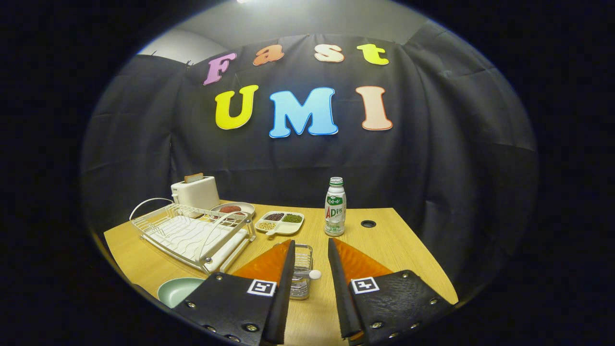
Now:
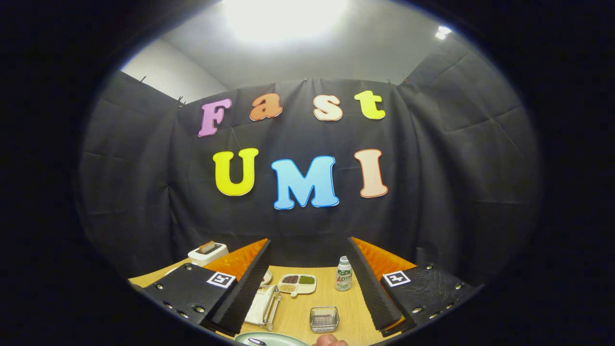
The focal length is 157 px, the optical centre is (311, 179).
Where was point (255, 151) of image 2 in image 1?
[255, 87]
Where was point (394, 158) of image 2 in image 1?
[399, 99]
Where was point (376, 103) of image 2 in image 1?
[380, 53]
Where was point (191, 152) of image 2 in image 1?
[195, 98]
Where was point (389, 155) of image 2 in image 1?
[394, 96]
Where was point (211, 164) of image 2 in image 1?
[213, 104]
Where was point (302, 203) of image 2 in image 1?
[299, 131]
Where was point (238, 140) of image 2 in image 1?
[240, 82]
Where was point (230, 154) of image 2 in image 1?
[232, 92]
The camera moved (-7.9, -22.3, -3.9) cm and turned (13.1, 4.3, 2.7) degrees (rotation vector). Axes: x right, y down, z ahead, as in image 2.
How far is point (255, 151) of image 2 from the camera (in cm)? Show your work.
In image 1: (255, 87)
Lens distortion: too large to triangulate
Depth: about 84.3 cm
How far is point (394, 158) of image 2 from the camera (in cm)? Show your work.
In image 1: (399, 99)
Lens distortion: too large to triangulate
Depth: about 81.4 cm
